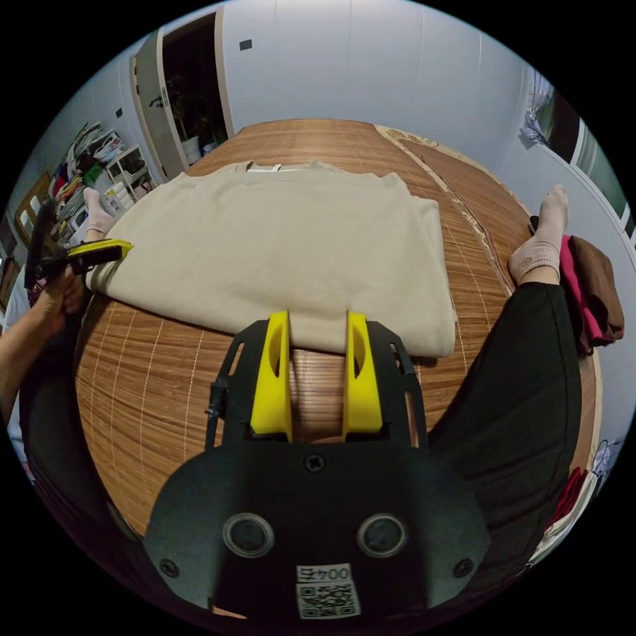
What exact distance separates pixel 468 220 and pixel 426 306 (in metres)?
0.43

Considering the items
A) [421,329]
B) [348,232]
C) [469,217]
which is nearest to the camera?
[421,329]

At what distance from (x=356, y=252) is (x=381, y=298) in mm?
84

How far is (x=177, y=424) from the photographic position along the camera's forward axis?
186 mm

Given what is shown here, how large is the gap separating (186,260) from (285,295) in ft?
0.62

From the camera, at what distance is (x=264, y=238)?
0.880 ft

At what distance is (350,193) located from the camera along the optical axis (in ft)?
1.12

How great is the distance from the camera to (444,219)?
37.1cm

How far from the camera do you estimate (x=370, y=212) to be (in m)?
0.30

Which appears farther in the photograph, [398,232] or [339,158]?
[339,158]

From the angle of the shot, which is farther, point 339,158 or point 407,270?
point 339,158

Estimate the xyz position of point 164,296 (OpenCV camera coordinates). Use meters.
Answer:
(-0.241, -0.041, 0.226)

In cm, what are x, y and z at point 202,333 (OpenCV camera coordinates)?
(-17.3, 1.5, 24.0)

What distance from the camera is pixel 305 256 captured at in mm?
255

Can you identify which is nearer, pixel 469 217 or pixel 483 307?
pixel 483 307

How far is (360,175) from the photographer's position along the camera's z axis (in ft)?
1.35

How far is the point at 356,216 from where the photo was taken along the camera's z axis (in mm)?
297

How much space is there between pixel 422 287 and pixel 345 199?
24.5 centimetres

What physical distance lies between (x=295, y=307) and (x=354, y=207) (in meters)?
0.24

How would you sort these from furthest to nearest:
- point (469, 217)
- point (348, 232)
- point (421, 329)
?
point (469, 217) → point (348, 232) → point (421, 329)

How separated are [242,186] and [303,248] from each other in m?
0.30

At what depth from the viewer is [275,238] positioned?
10.60 inches

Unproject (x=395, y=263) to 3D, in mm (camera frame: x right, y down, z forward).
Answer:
(108, -85, 246)
